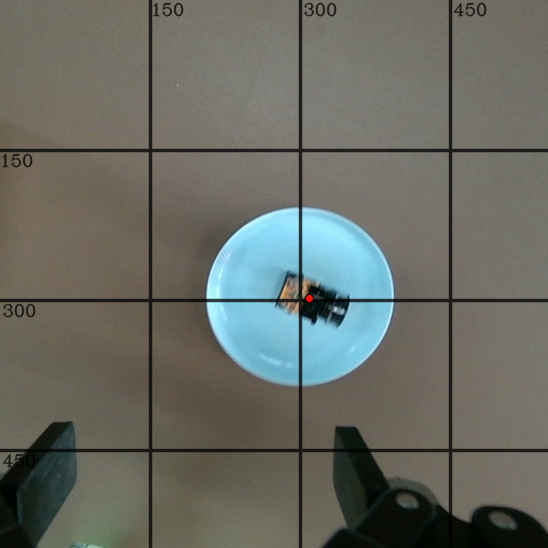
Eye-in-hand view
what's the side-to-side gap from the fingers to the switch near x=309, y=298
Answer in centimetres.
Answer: 8.2 to the right
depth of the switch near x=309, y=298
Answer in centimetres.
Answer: 42.2
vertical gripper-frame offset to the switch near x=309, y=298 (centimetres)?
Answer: 0.8 up
